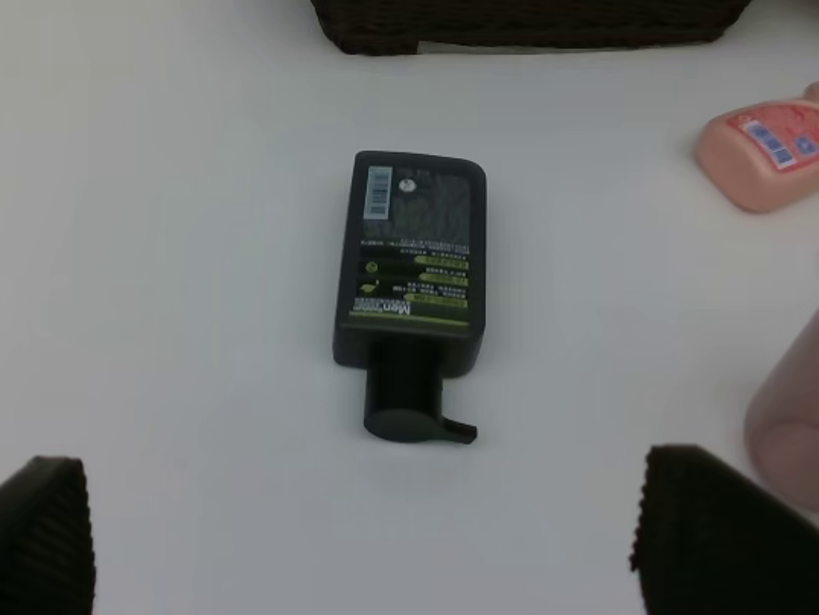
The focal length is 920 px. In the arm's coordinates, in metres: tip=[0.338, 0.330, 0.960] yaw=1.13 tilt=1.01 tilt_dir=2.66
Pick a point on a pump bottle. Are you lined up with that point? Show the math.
Pump bottle: at (411, 273)
Going straight down, the gripper lands: below the picture
Offset right in the picture ≈ 0.045 m
Offset up in the picture ≈ 0.175 m
Picture right, in the arm's axes = (cos(yaw), sin(yaw)) = (cos(1.13), sin(1.13)) = (0.427, 0.904)
Picture up, in the arm's axes = (-sin(yaw), cos(yaw)) = (-0.904, 0.427)
Move = offset right × picture right + offset up × picture up = 0.045 × (0.427, 0.904) + 0.175 × (-0.904, 0.427) = (-0.139, 0.115) m
Target = tip + move = (0.338, 0.330) + (-0.139, 0.115) = (0.199, 0.445) m
Distance to move = √((-0.139)² + 0.115²) = 0.180 m
Lined up (within 0.02 m)? 0.180 ≥ 0.02, so no
